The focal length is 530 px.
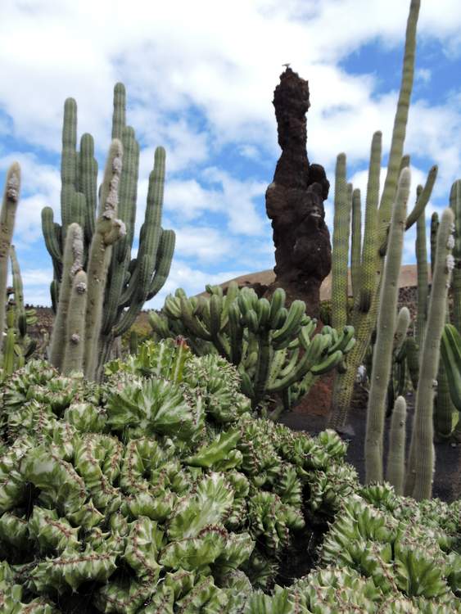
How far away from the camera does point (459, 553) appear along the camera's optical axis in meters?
2.47

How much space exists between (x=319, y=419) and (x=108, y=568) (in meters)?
10.3

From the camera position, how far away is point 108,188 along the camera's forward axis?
5402 millimetres

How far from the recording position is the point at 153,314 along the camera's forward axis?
8555mm

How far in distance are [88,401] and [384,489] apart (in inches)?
64.6

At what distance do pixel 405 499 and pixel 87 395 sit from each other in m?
1.90

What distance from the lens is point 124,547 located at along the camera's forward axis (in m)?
1.74

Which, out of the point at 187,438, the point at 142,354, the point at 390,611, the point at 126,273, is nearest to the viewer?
the point at 390,611

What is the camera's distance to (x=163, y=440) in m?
2.25

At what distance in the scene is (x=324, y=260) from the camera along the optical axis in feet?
46.1

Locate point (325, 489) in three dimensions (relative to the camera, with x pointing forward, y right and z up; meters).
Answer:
(2.92, 0.52, -1.00)

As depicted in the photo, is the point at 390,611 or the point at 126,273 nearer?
the point at 390,611

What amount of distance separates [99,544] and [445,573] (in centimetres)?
134

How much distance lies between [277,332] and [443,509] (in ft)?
12.3

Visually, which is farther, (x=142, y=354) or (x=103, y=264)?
(x=103, y=264)

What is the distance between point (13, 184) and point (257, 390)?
12.8 ft

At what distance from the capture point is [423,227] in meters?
10.5

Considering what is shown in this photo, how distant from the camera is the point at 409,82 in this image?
9086 mm

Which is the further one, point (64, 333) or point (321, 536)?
point (64, 333)

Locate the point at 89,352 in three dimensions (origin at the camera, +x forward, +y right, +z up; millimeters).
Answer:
(5039, -1328, -429)

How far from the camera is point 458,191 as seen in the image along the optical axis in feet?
30.5

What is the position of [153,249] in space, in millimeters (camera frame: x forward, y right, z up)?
(11016, -1587, 1190)

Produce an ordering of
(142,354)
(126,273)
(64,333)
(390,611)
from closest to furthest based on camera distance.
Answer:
(390,611), (142,354), (64,333), (126,273)
